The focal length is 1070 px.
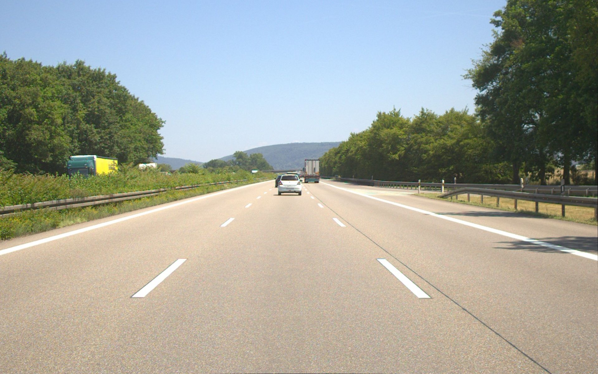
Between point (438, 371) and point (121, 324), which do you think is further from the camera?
point (121, 324)

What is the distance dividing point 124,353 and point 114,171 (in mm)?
41635

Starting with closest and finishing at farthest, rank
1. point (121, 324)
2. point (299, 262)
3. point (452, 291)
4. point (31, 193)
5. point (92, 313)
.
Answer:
point (121, 324)
point (92, 313)
point (452, 291)
point (299, 262)
point (31, 193)

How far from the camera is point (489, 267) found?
57.4 ft

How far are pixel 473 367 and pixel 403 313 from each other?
341 cm

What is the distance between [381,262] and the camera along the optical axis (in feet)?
60.7

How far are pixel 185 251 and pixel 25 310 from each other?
8.87 meters

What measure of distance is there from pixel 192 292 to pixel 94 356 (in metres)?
4.84

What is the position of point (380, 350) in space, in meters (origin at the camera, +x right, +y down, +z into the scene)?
(0.72, 1.43, 9.20)

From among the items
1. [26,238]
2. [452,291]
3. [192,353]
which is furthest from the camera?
[26,238]

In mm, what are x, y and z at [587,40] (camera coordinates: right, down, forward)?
(10243, -5010, 37586)

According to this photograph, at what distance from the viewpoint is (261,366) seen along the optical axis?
8.51m

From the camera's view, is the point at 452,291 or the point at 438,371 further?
the point at 452,291

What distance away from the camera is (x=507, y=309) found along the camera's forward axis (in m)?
12.1

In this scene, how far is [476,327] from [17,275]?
26.5 ft

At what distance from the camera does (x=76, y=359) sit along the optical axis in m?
8.72

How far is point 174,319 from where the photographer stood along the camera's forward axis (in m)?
11.2

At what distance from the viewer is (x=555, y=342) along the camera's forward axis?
9.68 meters

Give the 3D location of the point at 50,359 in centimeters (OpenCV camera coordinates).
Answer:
(-202, 144, 875)

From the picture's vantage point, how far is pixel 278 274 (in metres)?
16.1

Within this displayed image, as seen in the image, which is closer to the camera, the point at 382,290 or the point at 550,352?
the point at 550,352

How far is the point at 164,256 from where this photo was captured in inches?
779

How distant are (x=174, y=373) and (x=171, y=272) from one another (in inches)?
329
